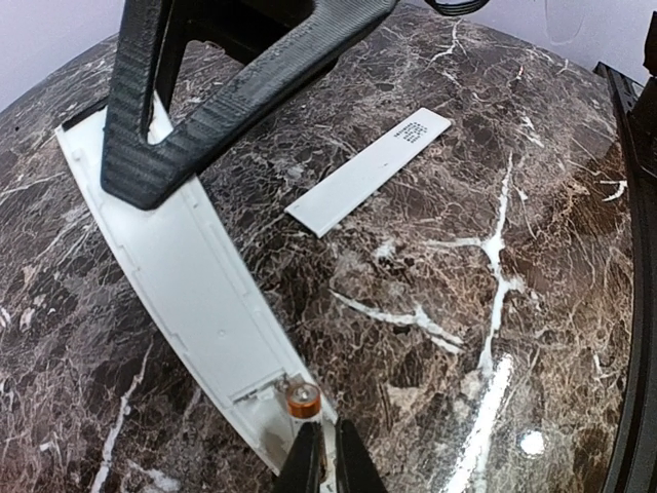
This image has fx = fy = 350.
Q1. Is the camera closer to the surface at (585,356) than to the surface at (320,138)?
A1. yes

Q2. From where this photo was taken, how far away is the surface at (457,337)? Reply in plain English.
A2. Somewhere near 16.2 cm.

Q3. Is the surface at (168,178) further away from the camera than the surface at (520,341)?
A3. no

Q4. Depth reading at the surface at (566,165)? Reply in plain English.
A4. About 23.6 cm from the camera.

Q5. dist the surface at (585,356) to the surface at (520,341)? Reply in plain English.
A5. The distance is about 4.5 cm.

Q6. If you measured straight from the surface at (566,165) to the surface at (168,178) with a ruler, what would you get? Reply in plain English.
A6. My estimate is 29.2 cm.

